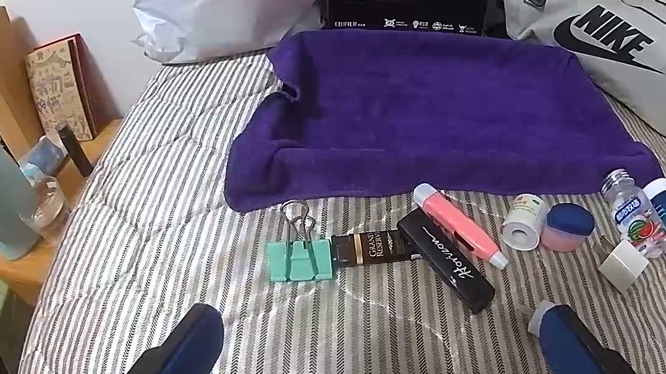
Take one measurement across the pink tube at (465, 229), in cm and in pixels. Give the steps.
True span ≈ 8.8 cm
Edges: (416, 187), (506, 265)
Apparent span = √((506 - 416)² + (265 - 187)²) = 119 px
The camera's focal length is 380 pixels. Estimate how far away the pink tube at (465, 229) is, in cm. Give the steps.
Depth = focal length × true span / apparent span = 380 × 8.8 / 119 = 28.1 cm
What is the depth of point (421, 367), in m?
0.207
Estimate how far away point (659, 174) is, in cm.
28.9
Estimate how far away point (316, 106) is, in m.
0.353
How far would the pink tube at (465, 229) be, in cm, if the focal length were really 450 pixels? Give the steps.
Depth = focal length × true span / apparent span = 450 × 8.8 / 119 = 33.3 cm
